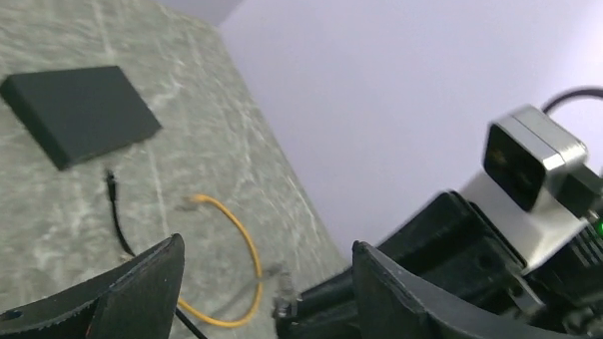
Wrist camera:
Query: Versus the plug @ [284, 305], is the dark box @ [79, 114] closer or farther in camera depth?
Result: farther
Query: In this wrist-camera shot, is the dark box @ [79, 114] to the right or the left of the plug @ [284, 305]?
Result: left
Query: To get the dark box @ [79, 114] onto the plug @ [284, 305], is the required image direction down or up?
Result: down
